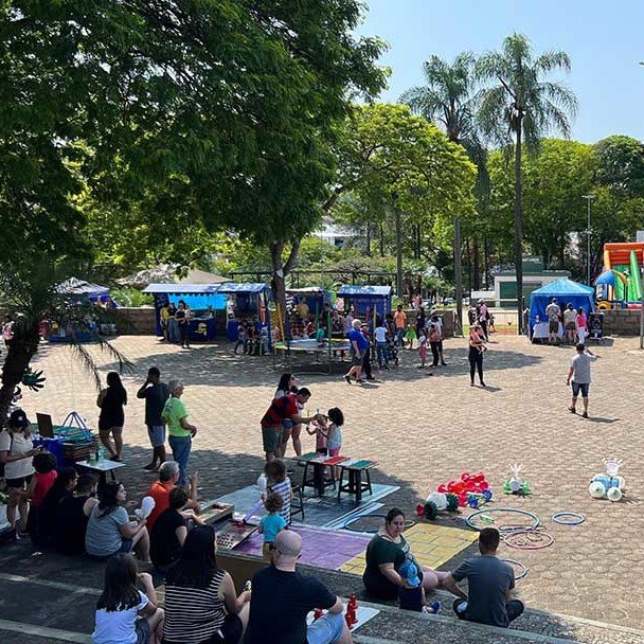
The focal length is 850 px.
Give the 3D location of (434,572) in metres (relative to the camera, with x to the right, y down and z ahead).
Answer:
(1.01, 2.25, 7.65)

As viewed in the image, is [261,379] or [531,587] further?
[261,379]

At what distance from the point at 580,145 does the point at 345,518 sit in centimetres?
5977

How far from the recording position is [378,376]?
2225 cm

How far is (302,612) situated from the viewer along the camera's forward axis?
5.50 m

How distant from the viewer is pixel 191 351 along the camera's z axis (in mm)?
28891

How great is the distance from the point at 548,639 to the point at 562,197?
57298mm

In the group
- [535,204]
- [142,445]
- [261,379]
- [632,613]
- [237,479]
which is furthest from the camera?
[535,204]

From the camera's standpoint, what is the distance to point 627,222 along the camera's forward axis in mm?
61031

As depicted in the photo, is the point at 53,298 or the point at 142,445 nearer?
the point at 53,298

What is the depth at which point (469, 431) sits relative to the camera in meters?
15.2

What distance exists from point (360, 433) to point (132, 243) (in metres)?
11.0

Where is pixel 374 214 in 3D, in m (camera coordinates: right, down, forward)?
(1.77, -3.63, 28.83)

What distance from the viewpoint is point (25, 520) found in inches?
383

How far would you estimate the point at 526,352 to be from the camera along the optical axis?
2619 cm

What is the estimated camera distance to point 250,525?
31.1ft

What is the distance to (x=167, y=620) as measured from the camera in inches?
231

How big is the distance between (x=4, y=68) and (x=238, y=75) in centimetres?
296

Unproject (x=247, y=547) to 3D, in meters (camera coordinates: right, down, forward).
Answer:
(-0.80, 2.40, 9.09)

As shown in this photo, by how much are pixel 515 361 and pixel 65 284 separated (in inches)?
636

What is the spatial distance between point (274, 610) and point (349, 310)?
76.7 feet

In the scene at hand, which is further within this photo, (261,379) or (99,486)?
(261,379)

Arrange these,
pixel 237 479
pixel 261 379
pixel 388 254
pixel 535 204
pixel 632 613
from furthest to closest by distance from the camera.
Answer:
1. pixel 388 254
2. pixel 535 204
3. pixel 261 379
4. pixel 237 479
5. pixel 632 613
